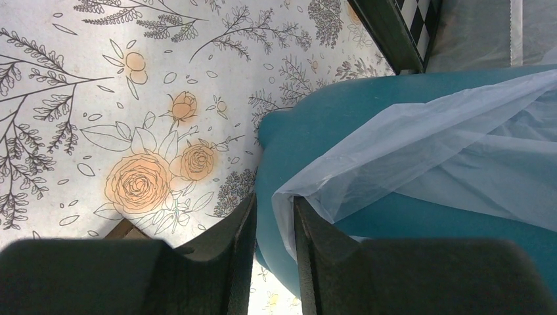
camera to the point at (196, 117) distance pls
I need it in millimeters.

~192 mm.

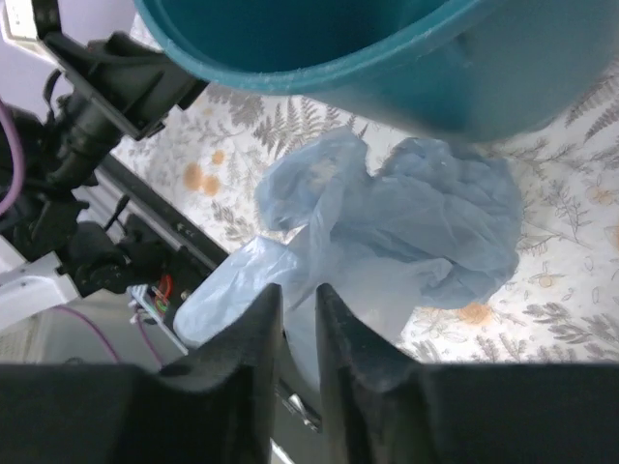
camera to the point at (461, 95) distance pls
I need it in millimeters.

~192 mm.

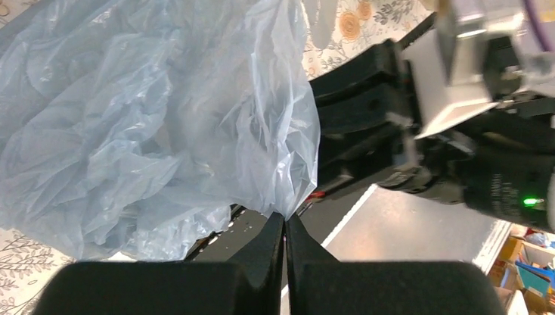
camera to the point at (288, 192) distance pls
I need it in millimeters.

~140 mm.

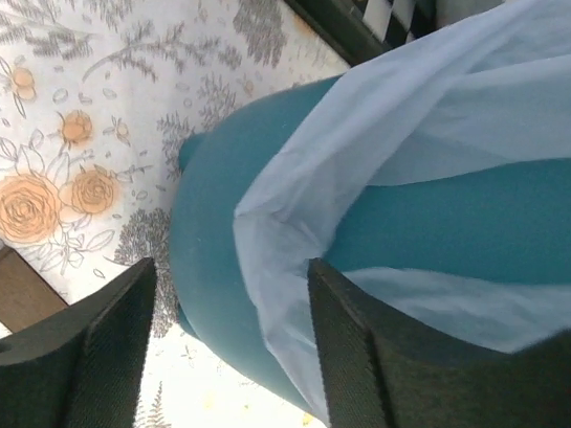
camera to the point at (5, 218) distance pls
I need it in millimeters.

~229 mm.

